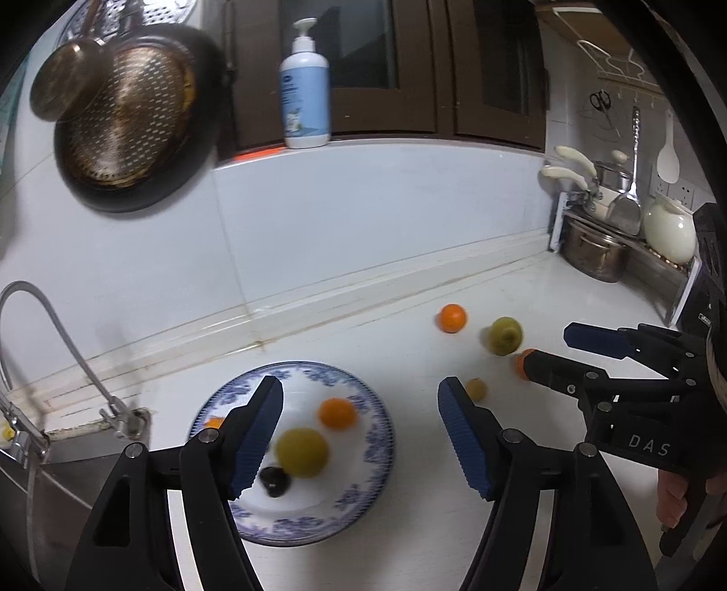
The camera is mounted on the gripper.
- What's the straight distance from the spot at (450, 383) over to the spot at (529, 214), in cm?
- 60.6 centimeters
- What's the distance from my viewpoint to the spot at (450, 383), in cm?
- 10.5 centimeters
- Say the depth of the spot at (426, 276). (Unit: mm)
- 460 millimeters
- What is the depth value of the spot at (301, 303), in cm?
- 39.0 centimeters
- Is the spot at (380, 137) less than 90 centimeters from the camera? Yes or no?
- Yes
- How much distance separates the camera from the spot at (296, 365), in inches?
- 13.1 inches
